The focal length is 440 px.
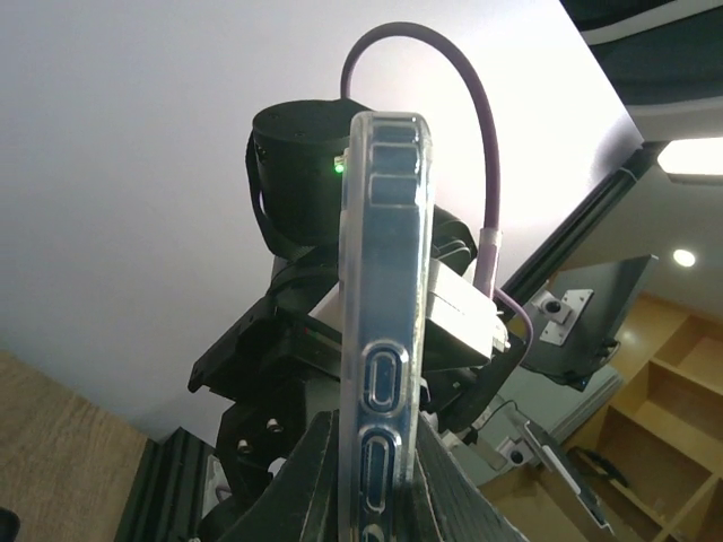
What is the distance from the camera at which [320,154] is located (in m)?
0.206

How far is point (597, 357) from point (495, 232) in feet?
1.760

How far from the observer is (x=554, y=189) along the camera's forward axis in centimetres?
79.7

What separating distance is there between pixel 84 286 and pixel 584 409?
13.350 ft

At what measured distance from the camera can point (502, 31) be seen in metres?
0.691

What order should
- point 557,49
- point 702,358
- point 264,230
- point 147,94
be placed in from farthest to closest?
point 702,358 > point 557,49 > point 147,94 > point 264,230

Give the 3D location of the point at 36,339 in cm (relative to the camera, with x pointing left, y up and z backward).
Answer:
(47.0, -9.2, -62.4)

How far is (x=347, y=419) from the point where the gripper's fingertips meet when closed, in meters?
0.033

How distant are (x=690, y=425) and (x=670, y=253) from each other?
4.279 feet

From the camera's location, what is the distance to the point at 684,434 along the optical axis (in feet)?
10.739

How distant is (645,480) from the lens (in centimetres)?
334.3

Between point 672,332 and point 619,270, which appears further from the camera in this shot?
point 672,332

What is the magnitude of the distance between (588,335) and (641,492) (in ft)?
11.514

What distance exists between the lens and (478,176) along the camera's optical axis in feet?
2.462

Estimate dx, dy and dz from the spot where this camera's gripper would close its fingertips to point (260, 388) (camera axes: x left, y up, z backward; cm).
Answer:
(4.5, -1.4, -9.2)

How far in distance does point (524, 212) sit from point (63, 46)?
734 mm

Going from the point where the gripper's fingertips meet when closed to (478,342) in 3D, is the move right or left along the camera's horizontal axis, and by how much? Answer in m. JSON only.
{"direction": "right", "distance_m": 0.039}

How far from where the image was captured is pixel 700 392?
331.0cm

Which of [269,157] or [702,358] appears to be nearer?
[269,157]

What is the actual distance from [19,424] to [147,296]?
0.723ft

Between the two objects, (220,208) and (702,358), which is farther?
(702,358)

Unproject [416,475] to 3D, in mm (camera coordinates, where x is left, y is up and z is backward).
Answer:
(-7, -29, -65)

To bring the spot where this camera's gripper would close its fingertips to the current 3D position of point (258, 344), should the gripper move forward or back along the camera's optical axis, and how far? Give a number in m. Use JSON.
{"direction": "forward", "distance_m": 0.088}

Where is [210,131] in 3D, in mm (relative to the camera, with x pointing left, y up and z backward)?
(221, 204, -627)

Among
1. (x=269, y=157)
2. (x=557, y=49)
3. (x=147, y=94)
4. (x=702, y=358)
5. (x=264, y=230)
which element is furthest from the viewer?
(x=702, y=358)

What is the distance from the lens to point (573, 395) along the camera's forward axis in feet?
12.147

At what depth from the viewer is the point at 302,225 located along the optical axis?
0.228 metres
